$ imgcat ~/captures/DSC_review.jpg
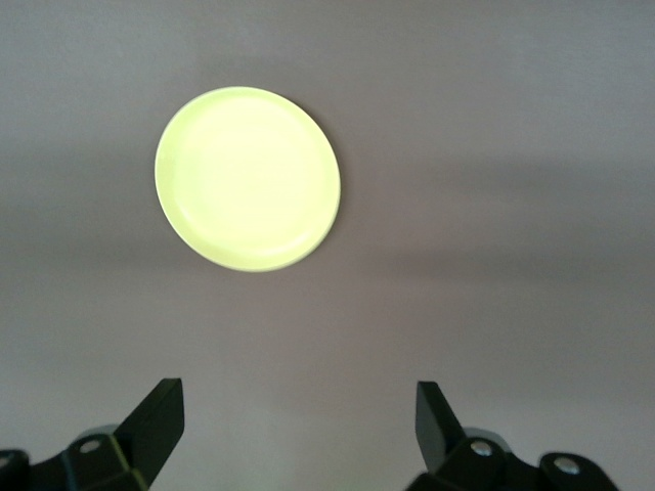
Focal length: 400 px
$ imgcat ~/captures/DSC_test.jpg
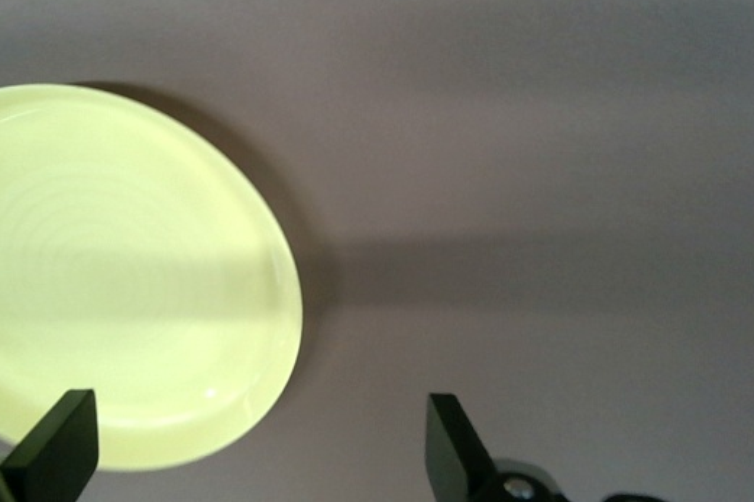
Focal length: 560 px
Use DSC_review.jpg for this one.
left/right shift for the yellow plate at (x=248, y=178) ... Left 7.1 cm.
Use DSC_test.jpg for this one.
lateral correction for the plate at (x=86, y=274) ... Left.
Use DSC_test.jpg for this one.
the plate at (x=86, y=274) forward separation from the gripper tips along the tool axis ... 8.4 cm.
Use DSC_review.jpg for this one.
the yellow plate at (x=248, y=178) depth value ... 40.6 cm.
